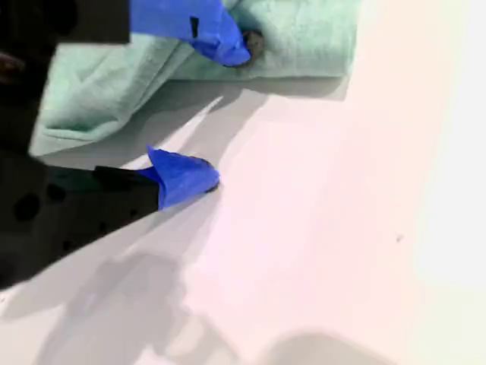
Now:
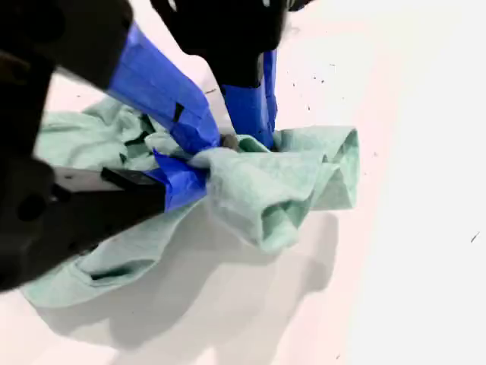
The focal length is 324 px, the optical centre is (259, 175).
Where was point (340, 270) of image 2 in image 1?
[386, 190]
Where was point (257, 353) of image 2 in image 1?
[272, 296]
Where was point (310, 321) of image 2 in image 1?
[342, 258]
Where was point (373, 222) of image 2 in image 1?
[443, 117]
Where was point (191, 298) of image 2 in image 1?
[191, 231]
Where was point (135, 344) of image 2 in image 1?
[132, 283]
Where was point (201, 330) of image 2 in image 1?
[204, 268]
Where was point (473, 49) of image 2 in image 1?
out of view
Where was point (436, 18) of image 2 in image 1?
out of view
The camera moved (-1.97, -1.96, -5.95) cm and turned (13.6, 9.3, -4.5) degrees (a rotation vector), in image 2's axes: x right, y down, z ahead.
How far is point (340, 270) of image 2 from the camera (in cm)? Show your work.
Same point in image 1: (386, 190)
Lens distortion: too large to triangulate
Depth by eye ≈ 19.4 cm
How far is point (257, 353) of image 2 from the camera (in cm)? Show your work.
Same point in image 1: (272, 296)
Lens distortion: too large to triangulate
Depth by eye ≈ 17.6 cm
